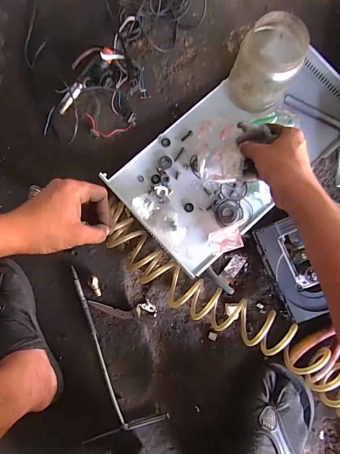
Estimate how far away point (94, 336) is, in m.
0.555
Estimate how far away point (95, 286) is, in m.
0.557
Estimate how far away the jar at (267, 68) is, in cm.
50.8
